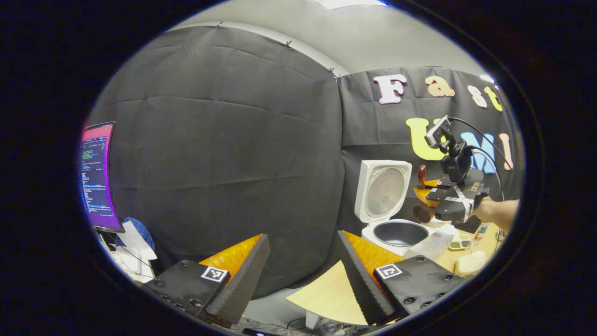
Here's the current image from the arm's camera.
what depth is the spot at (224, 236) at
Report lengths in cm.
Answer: About 59.4 centimeters.
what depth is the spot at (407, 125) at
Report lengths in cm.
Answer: About 82.8 centimeters.
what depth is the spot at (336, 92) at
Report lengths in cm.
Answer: About 118.8 centimeters.
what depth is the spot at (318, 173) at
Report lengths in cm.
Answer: About 101.8 centimeters.
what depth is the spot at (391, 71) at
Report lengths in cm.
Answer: About 85.2 centimeters.
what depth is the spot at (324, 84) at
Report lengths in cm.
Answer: About 107.8 centimeters.
